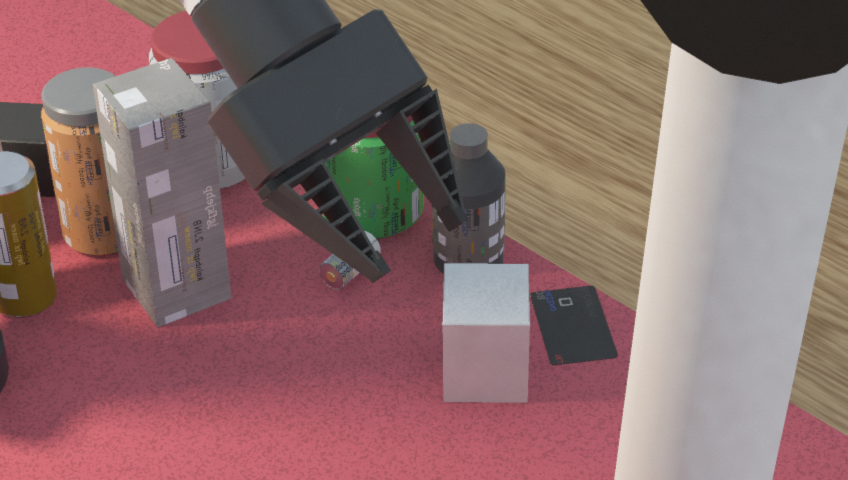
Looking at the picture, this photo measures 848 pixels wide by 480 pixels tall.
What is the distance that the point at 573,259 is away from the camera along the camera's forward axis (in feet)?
8.243

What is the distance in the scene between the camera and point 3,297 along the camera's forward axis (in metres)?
1.518

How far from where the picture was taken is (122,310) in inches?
60.66

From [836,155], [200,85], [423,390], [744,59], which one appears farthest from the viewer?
[200,85]

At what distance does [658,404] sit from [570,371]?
57.8 centimetres

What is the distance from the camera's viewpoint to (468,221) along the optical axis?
4.993 ft

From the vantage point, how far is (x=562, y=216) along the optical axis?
258.1 centimetres

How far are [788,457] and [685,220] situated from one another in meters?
0.623

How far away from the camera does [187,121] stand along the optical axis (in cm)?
142.1

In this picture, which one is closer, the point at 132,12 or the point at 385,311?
the point at 385,311

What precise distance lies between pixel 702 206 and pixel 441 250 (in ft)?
2.447

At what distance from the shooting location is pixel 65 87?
152.0 cm

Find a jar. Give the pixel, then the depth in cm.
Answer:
(78,160), 152.1 cm

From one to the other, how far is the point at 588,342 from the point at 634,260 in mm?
1018

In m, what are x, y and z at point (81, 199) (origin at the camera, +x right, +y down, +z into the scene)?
(-0.277, -0.033, 1.547)

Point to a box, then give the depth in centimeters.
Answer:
(164, 190), 144.7 centimeters

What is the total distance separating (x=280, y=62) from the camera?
1088 mm

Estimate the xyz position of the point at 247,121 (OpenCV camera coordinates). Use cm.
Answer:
(-9.9, -6.7, 107.4)

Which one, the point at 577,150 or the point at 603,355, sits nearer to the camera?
the point at 603,355
